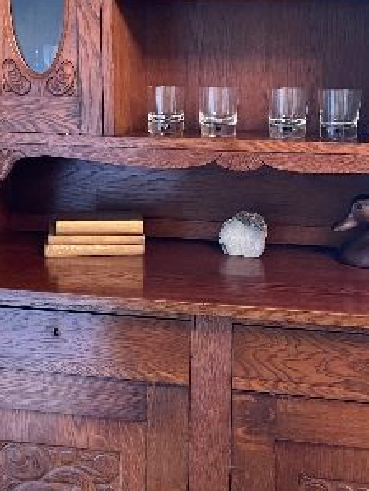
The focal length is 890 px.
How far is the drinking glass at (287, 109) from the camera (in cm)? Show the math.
Endpoints: (287, 86), (287, 140)
True size ≈ 11.2 cm
Apparent size = 140 − 86 = 54 px
Distance from the camera = focal length × true size ÷ apparent size = 890 × 11.2 ÷ 54 = 184.6 cm
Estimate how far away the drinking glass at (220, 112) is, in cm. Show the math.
Endpoints: (217, 86), (217, 138)
True size ≈ 11.0 cm
Apparent size = 138 − 86 = 52 px
Distance from the camera = focal length × true size ÷ apparent size = 890 × 11.0 ÷ 52 = 188.3 cm
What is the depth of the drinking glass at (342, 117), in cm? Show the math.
Endpoints: (340, 88), (340, 141)
True size ≈ 11.0 cm
Apparent size = 141 − 88 = 53 px
Distance from the camera = focal length × true size ÷ apparent size = 890 × 11.0 ÷ 53 = 184.7 cm
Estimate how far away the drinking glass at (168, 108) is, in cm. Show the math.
Endpoints: (166, 85), (166, 136)
True size ≈ 10.9 cm
Apparent size = 136 − 85 = 51 px
Distance from the camera = focal length × true size ÷ apparent size = 890 × 10.9 ÷ 51 = 190.2 cm
